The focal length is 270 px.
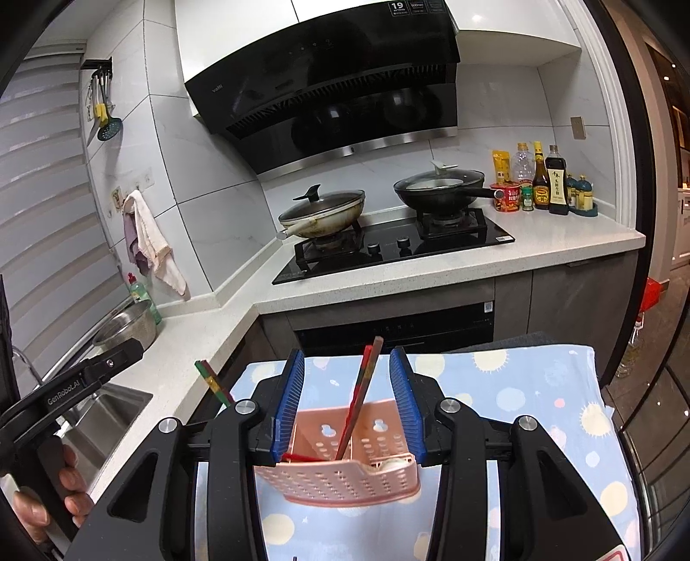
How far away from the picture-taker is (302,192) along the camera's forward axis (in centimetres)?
116.6

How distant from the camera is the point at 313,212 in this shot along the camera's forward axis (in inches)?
32.28

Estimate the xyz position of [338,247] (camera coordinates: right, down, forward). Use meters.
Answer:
(-0.029, -0.150, 0.934)

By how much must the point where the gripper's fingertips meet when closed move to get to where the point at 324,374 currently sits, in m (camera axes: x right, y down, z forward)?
(-0.043, 0.121, 0.354)

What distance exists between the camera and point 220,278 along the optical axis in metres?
0.818

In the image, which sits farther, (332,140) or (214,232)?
(332,140)

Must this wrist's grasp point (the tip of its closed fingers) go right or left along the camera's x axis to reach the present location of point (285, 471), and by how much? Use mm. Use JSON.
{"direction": "left", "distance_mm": 61}

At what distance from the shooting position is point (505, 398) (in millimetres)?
334

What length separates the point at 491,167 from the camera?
3.186ft

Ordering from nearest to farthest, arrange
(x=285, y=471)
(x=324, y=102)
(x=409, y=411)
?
(x=409, y=411) < (x=285, y=471) < (x=324, y=102)

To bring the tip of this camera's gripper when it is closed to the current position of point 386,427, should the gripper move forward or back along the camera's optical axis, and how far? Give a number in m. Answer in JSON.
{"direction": "forward", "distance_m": 0.133}

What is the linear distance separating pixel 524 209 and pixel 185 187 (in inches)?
48.37

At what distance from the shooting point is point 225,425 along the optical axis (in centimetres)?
6.6

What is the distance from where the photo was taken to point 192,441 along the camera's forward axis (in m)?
0.064

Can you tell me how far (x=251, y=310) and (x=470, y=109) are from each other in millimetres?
1168

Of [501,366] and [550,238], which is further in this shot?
[550,238]

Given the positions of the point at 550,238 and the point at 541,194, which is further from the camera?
the point at 541,194

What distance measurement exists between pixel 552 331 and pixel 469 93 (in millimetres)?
1001

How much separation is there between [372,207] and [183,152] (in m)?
0.814

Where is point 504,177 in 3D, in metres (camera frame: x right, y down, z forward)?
(0.685, -0.488, 0.941)

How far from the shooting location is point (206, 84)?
0.607 meters

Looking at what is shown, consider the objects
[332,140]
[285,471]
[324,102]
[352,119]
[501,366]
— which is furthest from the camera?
[332,140]

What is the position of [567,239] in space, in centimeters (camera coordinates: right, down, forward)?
(65.0, -14.9, 57.6)

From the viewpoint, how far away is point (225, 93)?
0.647 metres

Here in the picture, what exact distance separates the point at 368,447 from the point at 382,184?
41.29 inches

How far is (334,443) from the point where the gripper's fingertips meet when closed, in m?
0.212

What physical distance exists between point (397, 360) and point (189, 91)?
104.7 cm
